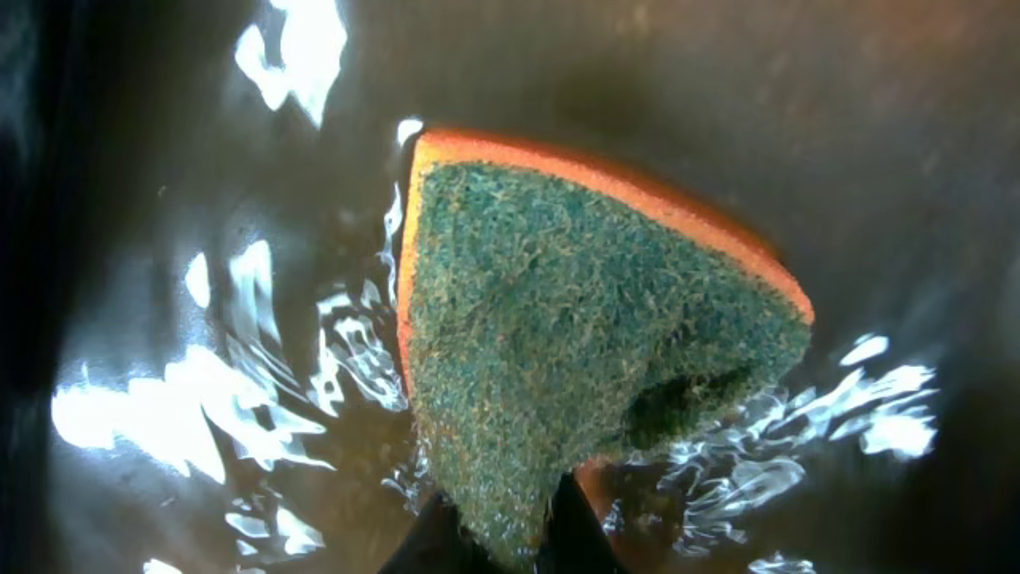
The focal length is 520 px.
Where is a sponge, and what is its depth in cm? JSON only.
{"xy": [603, 313], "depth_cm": 7.2}
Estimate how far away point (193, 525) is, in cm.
9.5
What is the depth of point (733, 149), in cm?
7.6
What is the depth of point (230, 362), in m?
0.087
